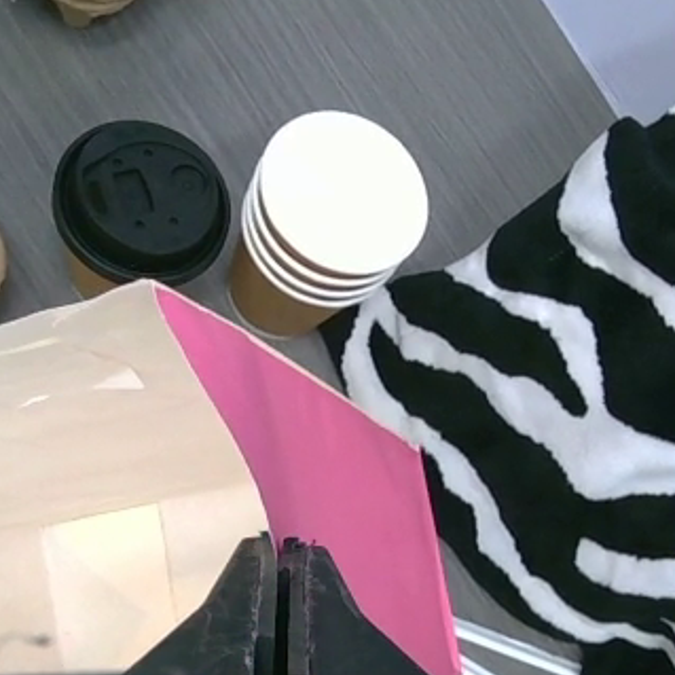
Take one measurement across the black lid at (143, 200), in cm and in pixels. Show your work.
True size ≈ 8.8 cm
Edges: (53, 194), (230, 207)
Size in the image = √((230 − 53)² + (207 − 194)²) = 177 px
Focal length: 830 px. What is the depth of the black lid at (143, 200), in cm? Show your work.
Distance from the camera = focal length × true size ÷ size in the image = 830 × 8.8 ÷ 177 = 41.3 cm
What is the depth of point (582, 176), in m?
0.452
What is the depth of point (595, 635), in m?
0.512
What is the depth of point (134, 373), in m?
0.188
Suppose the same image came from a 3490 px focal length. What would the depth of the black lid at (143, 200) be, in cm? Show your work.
Distance from the camera = focal length × true size ÷ size in the image = 3490 × 8.8 ÷ 177 = 173.5 cm
